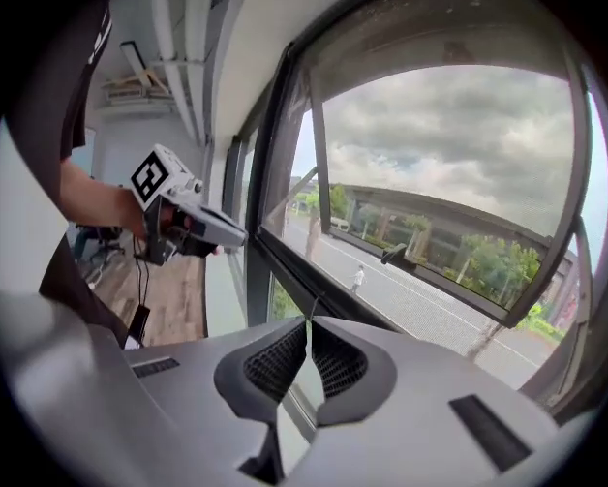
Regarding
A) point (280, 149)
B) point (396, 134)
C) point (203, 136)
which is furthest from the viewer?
point (203, 136)

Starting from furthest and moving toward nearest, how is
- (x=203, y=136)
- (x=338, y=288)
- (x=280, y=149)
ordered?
(x=203, y=136), (x=280, y=149), (x=338, y=288)

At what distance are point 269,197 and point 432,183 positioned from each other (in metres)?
0.517

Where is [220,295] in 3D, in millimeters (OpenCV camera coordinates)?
(-812, 505, 1256)

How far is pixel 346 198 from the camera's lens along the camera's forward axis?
552mm

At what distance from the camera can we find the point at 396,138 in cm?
32.7

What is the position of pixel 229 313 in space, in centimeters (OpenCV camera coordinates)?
(-63.1, 59.1, 109.2)

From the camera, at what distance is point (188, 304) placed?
1127mm

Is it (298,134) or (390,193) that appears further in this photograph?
(298,134)

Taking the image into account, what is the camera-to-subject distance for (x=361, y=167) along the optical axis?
1.501 feet

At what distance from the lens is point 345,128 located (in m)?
0.444

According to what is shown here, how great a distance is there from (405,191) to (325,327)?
0.446 m

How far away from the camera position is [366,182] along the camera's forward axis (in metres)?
0.458

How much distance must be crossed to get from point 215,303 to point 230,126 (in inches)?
74.63

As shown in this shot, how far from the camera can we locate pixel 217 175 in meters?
2.409

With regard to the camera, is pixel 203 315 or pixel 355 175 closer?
pixel 355 175

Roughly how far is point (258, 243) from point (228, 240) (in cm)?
33.9

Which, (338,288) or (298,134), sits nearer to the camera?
(338,288)

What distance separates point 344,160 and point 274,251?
427 mm

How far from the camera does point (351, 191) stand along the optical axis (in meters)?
0.520

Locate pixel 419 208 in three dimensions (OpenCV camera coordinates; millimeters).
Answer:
(326, -99, 340)

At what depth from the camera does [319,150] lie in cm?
56.3

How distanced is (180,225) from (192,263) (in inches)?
82.97
